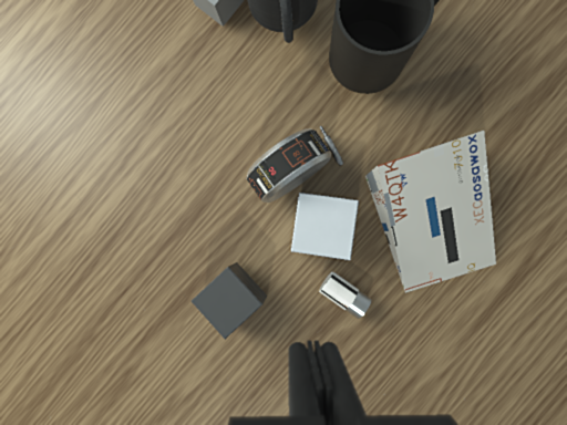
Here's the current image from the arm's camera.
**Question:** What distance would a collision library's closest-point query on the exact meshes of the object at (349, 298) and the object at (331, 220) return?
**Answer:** 2 cm

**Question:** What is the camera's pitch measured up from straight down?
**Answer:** 4°

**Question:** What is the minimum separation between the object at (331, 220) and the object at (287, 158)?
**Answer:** 1 cm

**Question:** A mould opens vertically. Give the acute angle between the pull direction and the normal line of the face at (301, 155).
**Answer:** 18°

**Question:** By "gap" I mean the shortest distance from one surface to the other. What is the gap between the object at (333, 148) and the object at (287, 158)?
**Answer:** 2 cm

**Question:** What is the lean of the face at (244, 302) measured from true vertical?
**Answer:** 90°

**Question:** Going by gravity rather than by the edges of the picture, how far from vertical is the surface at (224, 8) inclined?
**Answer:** 0°

